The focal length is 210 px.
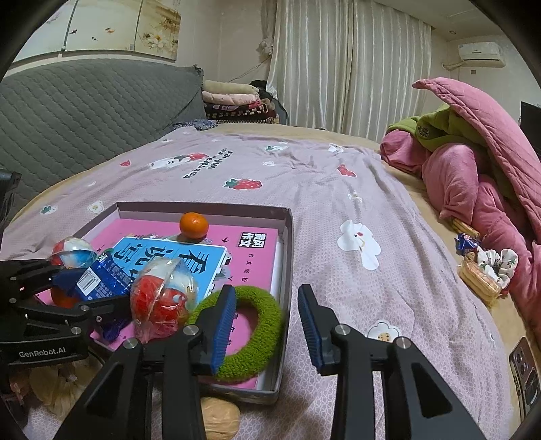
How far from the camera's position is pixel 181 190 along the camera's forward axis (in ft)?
1.287

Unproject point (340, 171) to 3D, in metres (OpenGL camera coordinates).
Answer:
(0.187, 0.170, -0.502)

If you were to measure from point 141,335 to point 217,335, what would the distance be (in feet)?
0.271

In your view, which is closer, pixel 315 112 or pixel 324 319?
pixel 324 319

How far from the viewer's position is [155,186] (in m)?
0.400

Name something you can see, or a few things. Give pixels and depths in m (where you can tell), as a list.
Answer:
- phone [523,369]
- tangerine [193,224]: 0.240 m
- walnut [216,420]
- red-blue wrapped ball [72,254]
- scrunchie [487,267]
- shallow box [283,257]

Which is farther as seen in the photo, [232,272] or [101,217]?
[101,217]

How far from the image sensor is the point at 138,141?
0.876 meters

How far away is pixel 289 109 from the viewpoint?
88.55 inches

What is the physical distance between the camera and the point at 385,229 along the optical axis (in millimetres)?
296

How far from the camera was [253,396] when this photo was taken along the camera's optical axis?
3.46 inches

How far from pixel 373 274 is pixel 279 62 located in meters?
2.738

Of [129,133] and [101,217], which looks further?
[129,133]

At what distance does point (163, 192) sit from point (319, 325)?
0.405 m

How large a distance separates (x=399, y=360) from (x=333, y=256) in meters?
0.186

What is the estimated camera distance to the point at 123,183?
39.6 cm

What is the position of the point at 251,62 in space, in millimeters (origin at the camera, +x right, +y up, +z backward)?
(-223, 2216, -1942)

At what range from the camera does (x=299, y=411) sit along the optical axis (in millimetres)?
99
